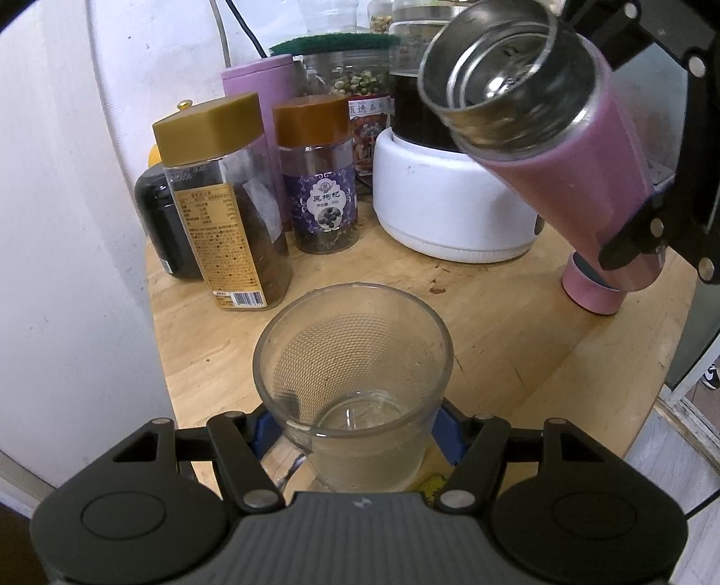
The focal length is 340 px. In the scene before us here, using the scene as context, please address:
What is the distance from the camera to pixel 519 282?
0.856 ft

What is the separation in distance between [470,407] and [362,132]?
0.960 ft

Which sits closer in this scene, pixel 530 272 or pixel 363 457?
pixel 363 457

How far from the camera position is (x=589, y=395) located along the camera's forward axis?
0.591 feet

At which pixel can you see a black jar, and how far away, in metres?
(166, 224), 0.243 metres

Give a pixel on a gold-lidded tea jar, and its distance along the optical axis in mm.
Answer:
[224,202], 186 mm

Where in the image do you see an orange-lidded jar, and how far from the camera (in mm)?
[322, 179], 251 mm

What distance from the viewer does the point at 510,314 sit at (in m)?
0.235

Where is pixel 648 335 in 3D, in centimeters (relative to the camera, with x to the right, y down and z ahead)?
(24.6, 1.3, 20.8)

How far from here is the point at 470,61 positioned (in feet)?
0.277

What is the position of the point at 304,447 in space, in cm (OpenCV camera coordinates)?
(-1.7, 4.0, 9.9)

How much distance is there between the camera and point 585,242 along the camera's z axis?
0.118 meters

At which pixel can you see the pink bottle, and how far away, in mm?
[562,149], 67 mm

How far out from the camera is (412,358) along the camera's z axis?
13.7 centimetres

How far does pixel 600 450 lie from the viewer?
6.6cm

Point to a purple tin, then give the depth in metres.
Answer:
(261,81), 0.223 metres

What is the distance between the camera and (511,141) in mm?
72

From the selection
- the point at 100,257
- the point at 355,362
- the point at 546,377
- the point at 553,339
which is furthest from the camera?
the point at 100,257

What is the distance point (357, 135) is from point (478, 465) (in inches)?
13.51

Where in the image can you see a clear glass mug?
(355, 373)

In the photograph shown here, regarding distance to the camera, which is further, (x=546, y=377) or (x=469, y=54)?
(x=546, y=377)

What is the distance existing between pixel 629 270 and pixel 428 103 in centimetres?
13.7

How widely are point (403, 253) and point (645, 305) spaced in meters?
0.242
